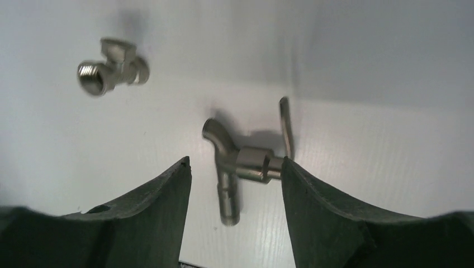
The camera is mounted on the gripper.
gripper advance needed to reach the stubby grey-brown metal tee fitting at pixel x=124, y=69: 8.1 cm
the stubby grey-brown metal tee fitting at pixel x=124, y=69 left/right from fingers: 9.0 cm to the left
